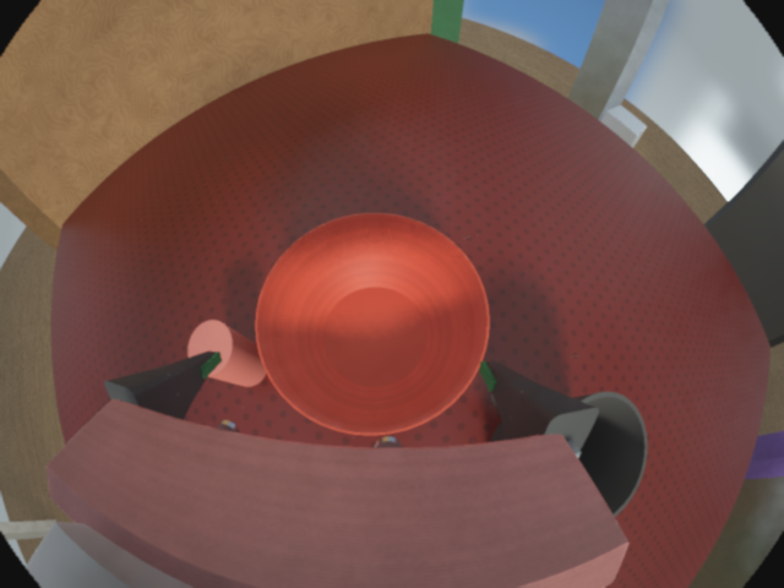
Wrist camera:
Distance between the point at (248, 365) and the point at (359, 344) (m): 0.090
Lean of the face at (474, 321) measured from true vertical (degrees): 13
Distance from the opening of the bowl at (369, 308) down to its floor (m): 0.060
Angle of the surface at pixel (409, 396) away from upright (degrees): 44
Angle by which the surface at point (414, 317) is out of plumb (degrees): 89
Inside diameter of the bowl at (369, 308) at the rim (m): 0.150
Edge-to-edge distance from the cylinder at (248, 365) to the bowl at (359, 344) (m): 0.019
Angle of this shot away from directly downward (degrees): 24
